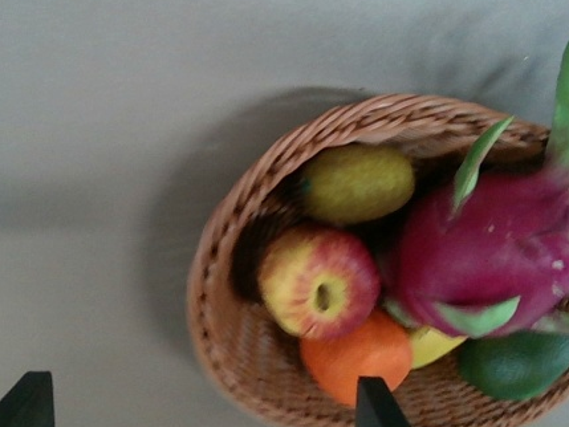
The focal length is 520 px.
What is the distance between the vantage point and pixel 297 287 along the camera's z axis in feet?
0.977

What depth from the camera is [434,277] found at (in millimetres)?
308

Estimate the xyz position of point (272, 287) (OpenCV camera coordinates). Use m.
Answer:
(-0.007, 0.043, 0.303)

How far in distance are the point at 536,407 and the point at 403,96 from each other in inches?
11.40

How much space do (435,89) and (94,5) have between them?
22.4 cm

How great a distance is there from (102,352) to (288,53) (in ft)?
0.808

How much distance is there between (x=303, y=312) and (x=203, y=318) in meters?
0.059

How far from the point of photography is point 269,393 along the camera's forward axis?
350 millimetres

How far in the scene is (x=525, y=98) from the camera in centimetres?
38.0

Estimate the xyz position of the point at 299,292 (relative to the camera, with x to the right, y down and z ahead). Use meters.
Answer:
(0.008, 0.045, 0.298)

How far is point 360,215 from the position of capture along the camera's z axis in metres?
0.303

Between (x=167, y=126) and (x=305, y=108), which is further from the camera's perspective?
(x=305, y=108)

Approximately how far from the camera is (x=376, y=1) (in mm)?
321

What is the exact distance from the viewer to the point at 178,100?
1.019 feet

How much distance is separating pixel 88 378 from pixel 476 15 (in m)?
0.370

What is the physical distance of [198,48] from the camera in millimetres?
302

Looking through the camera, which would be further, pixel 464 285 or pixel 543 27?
pixel 543 27

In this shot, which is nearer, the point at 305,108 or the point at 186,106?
the point at 186,106

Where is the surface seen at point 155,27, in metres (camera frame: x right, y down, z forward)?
(-0.075, -0.108, 0.291)

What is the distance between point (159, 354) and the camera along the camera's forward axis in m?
0.380

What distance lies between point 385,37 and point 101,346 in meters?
0.289

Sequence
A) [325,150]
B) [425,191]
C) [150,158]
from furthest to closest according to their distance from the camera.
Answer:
[425,191] → [150,158] → [325,150]

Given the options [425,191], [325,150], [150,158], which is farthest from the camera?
[425,191]
